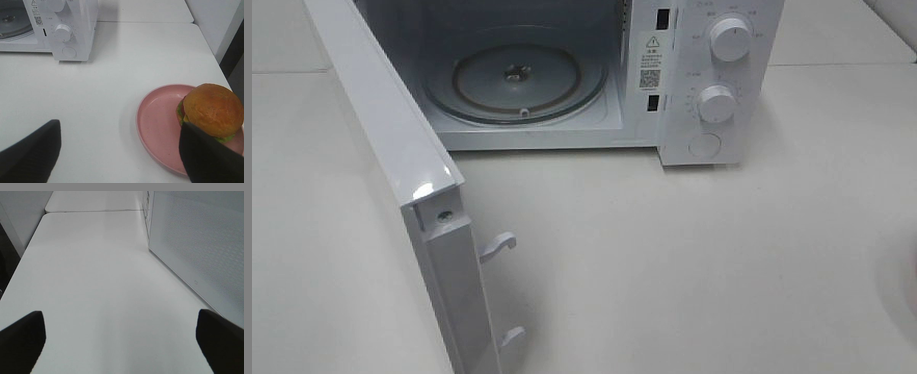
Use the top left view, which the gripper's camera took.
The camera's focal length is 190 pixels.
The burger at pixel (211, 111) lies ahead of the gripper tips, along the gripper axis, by 0.182m.
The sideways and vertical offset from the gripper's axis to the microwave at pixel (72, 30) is 0.108m to the left and 0.031m up.
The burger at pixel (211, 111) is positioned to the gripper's right.
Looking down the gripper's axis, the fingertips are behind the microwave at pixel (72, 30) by 0.365m.
